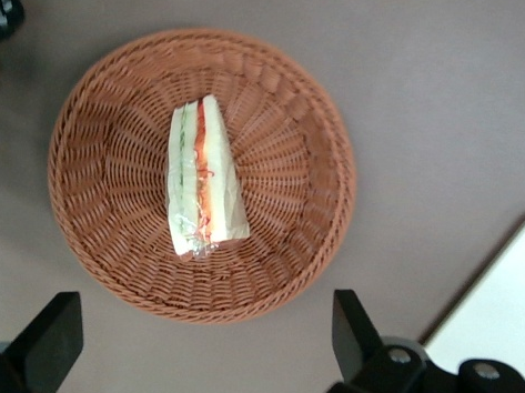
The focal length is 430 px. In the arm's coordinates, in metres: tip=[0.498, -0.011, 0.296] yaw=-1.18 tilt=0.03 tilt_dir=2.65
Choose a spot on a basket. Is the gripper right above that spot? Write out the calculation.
Basket: pixel (288, 240)
Spot straight below the gripper: (255, 156)
Offset right in the picture ≈ 0.034 m
Offset up in the picture ≈ -0.094 m
Picture right, in the arm's axes = (cos(yaw), sin(yaw)) = (cos(-1.18), sin(-1.18)) = (0.381, -0.925)
Picture up, in the arm's axes = (-sin(yaw), cos(yaw)) = (0.925, 0.381)
Move = offset right * picture right + offset up * picture up = 0.034 * (0.381, -0.925) + (-0.094) * (0.925, 0.381) = (-0.074, -0.067) m
New position = tip + move = (0.498, -0.011) + (-0.074, -0.067) = (0.424, -0.078) m
Distance to move = sqrt((-0.074)^2 + (-0.067)^2) = 0.100 m
Lined up (within 0.02 m)? 0.100 >= 0.02, so no
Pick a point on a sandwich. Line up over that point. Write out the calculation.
Sandwich: pixel (203, 177)
Spot straight below the gripper: (255, 156)
Offset right in the picture ≈ -0.041 m
Offset up in the picture ≈ -0.003 m
Picture right, in the arm's axes = (cos(yaw), sin(yaw)) = (cos(-1.18), sin(-1.18)) = (0.381, -0.925)
Picture up, in the arm's axes = (-sin(yaw), cos(yaw)) = (0.925, 0.381)
Move = offset right * picture right + offset up * picture up = -0.041 * (0.381, -0.925) + (-0.003) * (0.925, 0.381) = (-0.018, 0.037) m
New position = tip + move = (0.498, -0.011) + (-0.018, 0.037) = (0.480, 0.026) m
Distance to move = sqrt((-0.018)^2 + 0.037^2) = 0.041 m
Already lined up (within 0.02 m)? 0.041 >= 0.02, so no
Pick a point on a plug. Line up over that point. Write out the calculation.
Plug: pixel (0, 11)
Spot straight below the gripper: (255, 156)
Offset right in the picture ≈ -0.238 m
Offset up in the picture ≈ 0.144 m
Picture right, in the arm's axes = (cos(yaw), sin(yaw)) = (cos(-1.18), sin(-1.18)) = (0.381, -0.925)
Picture up, in the arm's axes = (-sin(yaw), cos(yaw)) = (0.925, 0.381)
Move = offset right * picture right + offset up * picture up = -0.238 * (0.381, -0.925) + 0.144 * (0.925, 0.381) = (0.043, 0.275) m
New position = tip + move = (0.498, -0.011) + (0.043, 0.275) = (0.541, 0.264) m
Distance to move = sqrt(0.043^2 + 0.275^2) = 0.278 m
Already lined up (within 0.02 m)? 0.278 >= 0.02, so no
